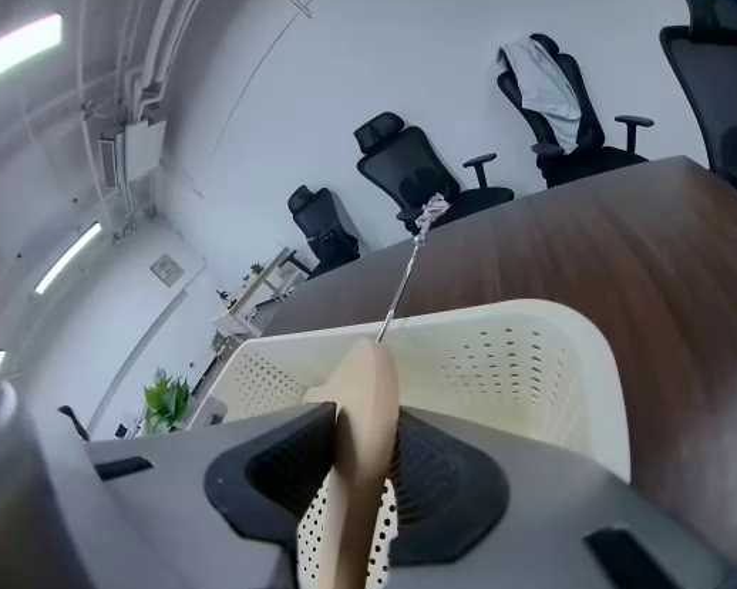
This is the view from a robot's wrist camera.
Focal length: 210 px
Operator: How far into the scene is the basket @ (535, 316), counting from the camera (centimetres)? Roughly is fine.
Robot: 8cm
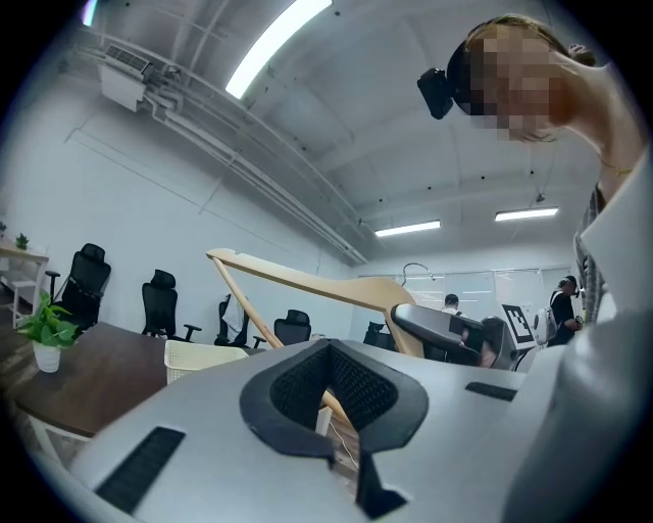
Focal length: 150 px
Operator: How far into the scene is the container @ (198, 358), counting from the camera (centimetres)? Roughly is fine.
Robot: 52cm
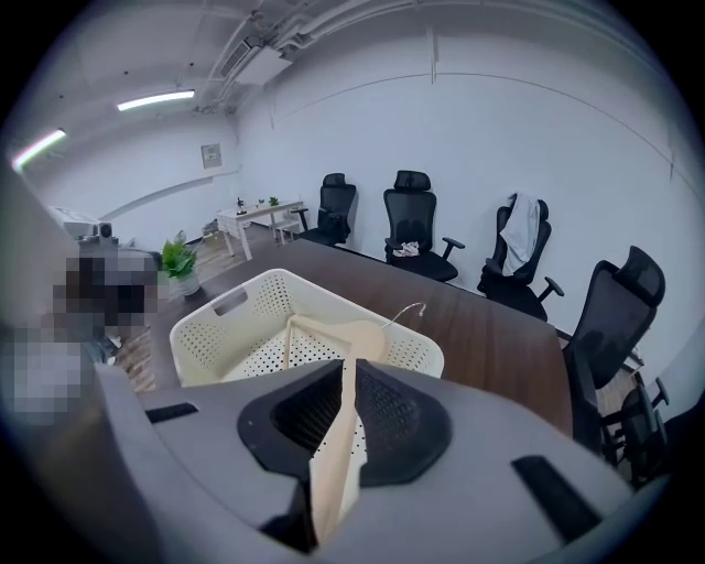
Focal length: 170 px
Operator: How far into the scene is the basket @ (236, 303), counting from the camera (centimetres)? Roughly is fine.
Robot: 29cm
